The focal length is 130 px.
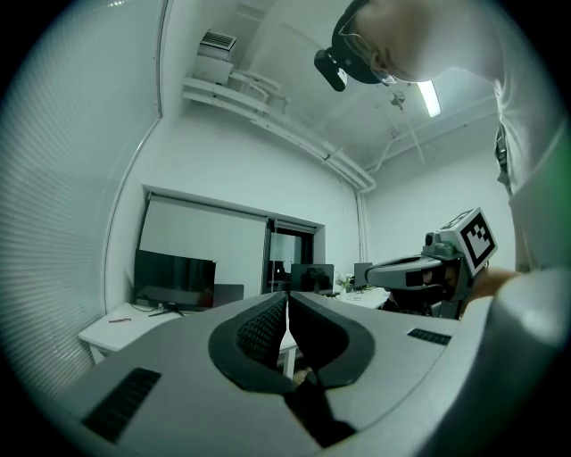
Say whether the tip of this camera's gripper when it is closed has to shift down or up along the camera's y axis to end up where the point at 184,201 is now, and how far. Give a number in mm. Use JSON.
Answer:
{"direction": "up", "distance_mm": 333}

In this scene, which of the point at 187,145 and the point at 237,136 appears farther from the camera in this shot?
the point at 237,136

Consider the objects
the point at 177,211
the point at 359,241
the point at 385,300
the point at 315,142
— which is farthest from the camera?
the point at 359,241

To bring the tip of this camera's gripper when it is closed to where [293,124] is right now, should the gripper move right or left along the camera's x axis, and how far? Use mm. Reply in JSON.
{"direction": "right", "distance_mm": 110}

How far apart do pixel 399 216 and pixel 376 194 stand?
72.9cm

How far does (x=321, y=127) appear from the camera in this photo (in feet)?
6.436

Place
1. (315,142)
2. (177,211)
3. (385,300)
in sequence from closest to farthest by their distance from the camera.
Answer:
(177,211) → (385,300) → (315,142)

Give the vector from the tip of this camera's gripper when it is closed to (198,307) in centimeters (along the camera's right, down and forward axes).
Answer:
(-74.5, 62.8, 83.8)

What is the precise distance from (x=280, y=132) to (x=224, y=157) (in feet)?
2.590

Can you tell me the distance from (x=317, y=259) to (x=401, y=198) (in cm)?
212.2

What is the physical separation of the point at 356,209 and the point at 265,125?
2.347 meters

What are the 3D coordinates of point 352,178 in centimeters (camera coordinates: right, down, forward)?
(139.3, -100.7, 249.2)

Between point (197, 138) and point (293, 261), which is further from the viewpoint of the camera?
point (293, 261)

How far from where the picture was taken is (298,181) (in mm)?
1896

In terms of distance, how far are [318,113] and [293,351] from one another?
2.899m

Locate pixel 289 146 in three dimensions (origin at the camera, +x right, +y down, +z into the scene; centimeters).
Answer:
(8.0, -129.2, 194.9)

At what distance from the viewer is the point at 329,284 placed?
1.547 metres

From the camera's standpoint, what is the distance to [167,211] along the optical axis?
109.2 cm

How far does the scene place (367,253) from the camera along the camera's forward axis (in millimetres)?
2507

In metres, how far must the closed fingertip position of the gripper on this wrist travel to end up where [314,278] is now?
1.469

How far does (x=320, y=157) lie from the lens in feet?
6.410

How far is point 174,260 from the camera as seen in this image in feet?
2.702

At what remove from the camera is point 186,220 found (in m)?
1.191

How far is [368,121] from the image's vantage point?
1.777m

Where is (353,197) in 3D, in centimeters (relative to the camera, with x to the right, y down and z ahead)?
(151.0, -66.8, 271.9)

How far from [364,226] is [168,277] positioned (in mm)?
3185

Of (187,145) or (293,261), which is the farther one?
(293,261)
